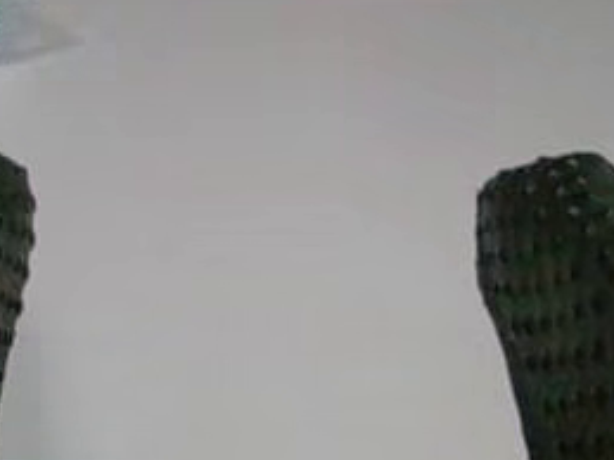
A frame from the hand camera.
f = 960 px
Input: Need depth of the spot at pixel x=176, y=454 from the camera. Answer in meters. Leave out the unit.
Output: 0.258
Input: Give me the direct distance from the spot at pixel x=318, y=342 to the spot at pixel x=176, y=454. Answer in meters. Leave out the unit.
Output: 0.065
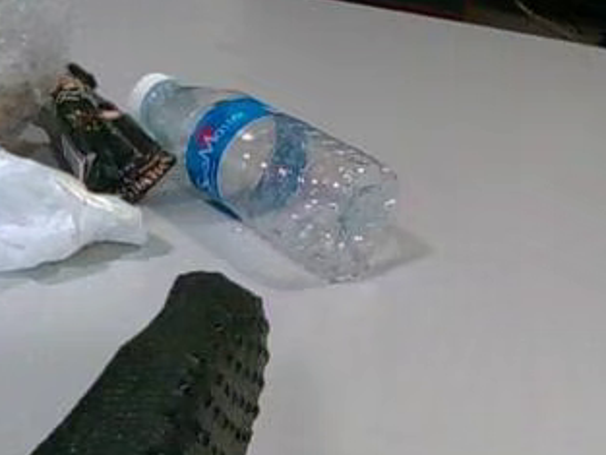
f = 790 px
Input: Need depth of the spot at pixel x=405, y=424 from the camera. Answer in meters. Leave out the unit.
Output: 0.255
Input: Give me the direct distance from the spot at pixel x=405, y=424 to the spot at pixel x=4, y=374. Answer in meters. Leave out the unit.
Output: 0.128
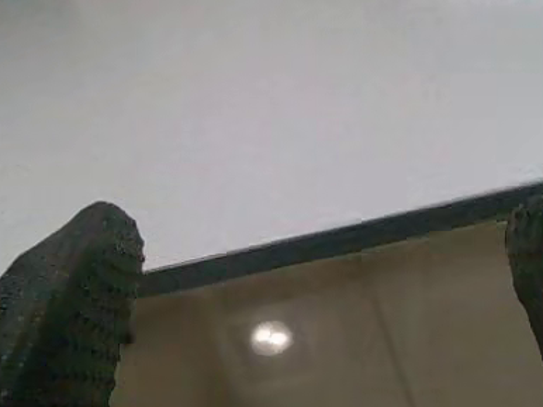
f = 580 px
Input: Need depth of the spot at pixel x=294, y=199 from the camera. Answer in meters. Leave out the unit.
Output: 0.286
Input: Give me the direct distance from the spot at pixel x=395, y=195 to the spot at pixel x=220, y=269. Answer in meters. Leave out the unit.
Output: 0.090
